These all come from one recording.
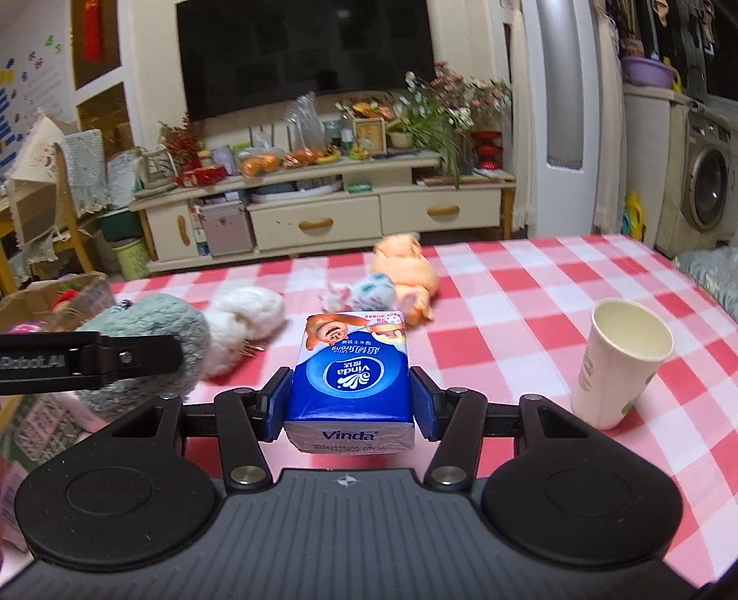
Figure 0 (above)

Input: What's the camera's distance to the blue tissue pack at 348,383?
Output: Estimated at 116 mm.
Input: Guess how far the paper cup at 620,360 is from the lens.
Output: I'd estimate 150 mm.
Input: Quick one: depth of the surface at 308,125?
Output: Estimated at 1173 mm.
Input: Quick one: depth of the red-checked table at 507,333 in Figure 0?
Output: The red-checked table at 507,333 in Figure 0 sits about 295 mm away.
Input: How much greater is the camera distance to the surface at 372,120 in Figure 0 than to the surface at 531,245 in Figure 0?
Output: Close to 809 mm.
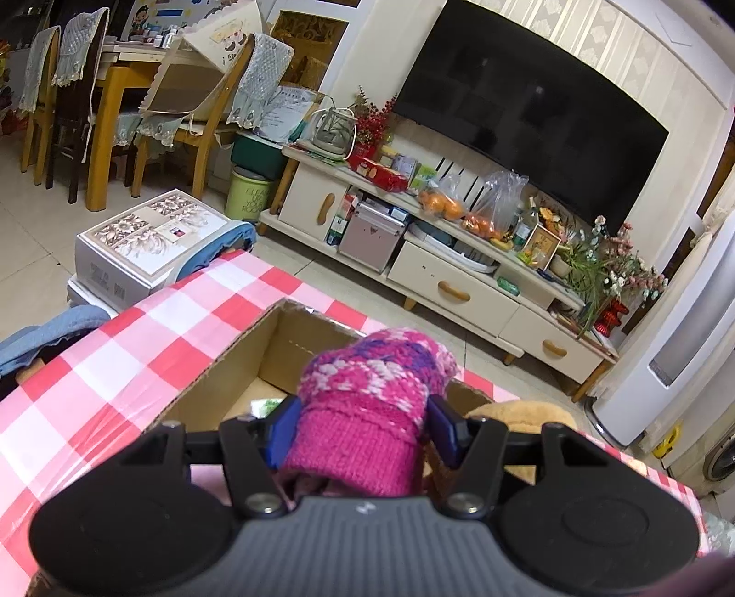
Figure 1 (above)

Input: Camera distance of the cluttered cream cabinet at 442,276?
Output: I'd estimate 1235 mm.
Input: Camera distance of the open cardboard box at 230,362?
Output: Roughly 201 mm from the viewpoint.
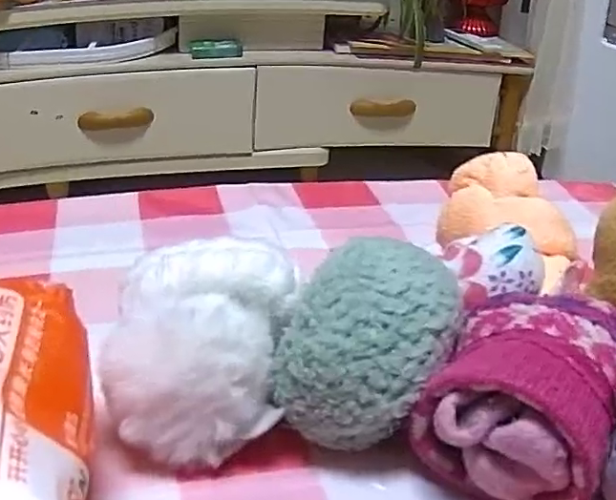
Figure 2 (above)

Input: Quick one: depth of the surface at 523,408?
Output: Roughly 215 mm from the viewpoint.
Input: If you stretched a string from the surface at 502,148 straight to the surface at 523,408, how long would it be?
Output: approx 1327 mm
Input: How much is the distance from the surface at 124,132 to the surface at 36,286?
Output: Straight line: 1055 mm.
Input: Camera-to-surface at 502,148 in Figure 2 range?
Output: The depth is 1469 mm.
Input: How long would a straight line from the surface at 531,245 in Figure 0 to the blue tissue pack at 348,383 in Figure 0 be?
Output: Just about 437 mm.
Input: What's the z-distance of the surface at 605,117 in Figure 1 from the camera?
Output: It's roughly 967 mm from the lens.
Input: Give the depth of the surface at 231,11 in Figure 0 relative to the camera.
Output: 1058 mm.
